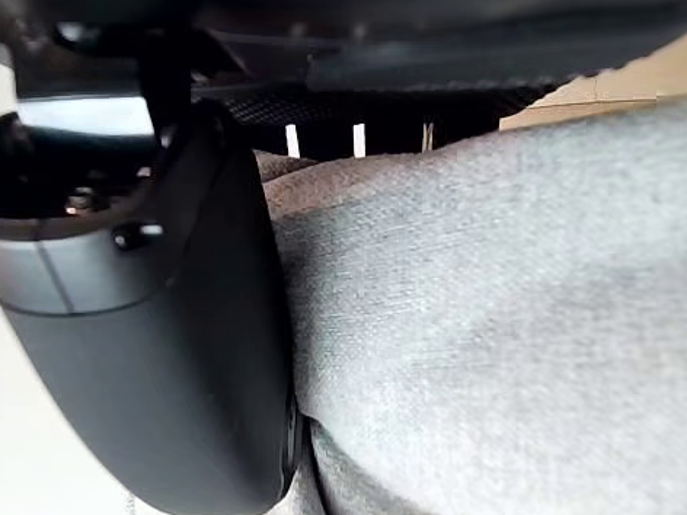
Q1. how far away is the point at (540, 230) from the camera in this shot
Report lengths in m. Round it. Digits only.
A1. 0.07

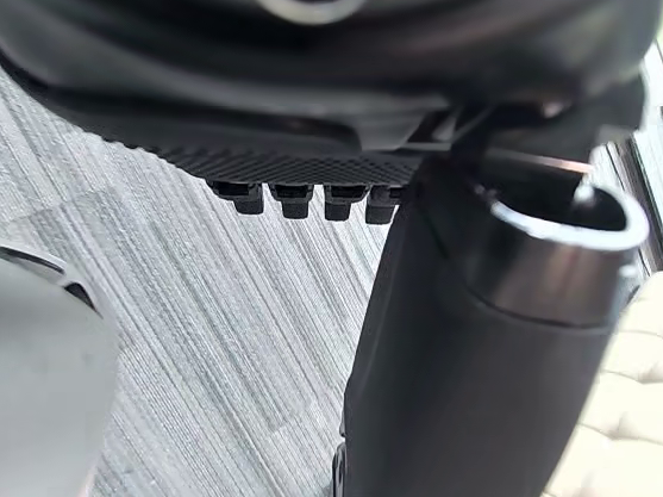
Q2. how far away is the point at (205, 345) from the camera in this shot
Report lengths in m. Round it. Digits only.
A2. 0.60

